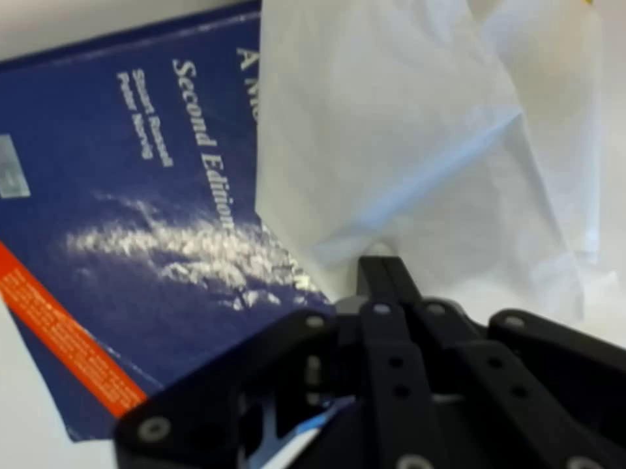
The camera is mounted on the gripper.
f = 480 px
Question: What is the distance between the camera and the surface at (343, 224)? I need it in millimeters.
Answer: 164 mm

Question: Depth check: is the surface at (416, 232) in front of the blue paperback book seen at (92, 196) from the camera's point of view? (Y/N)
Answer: Y

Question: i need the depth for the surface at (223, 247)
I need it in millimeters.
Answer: 192 mm

